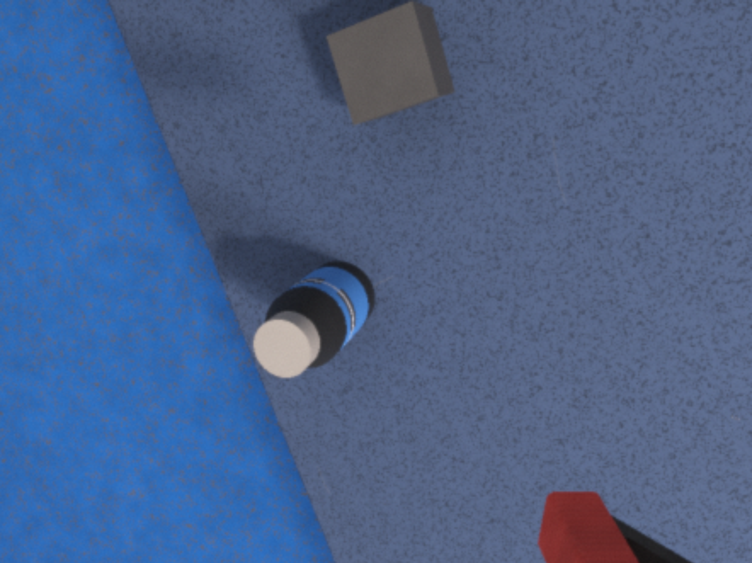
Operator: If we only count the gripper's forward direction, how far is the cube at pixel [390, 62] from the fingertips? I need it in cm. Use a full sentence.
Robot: The forward distance from the fingertips along the tool axis to the cube at pixel [390, 62] is 25.5cm.
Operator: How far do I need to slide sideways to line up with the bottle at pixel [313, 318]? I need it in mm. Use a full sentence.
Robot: With respect to the gripper tips, the lateral displacement of the bottle at pixel [313, 318] is 21mm right.
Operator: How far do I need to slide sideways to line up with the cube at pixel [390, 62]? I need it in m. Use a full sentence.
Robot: The horizontal offset in the image from the tool tip to the cube at pixel [390, 62] is 0.057m right.
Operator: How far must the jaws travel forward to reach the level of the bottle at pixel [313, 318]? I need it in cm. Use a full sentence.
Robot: The forward distance from the fingertips along the tool axis to the bottle at pixel [313, 318] is 22.4cm.
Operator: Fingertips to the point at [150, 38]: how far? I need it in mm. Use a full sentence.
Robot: The Euclidean distance from the gripper fingertips to the point at [150, 38] is 366mm.
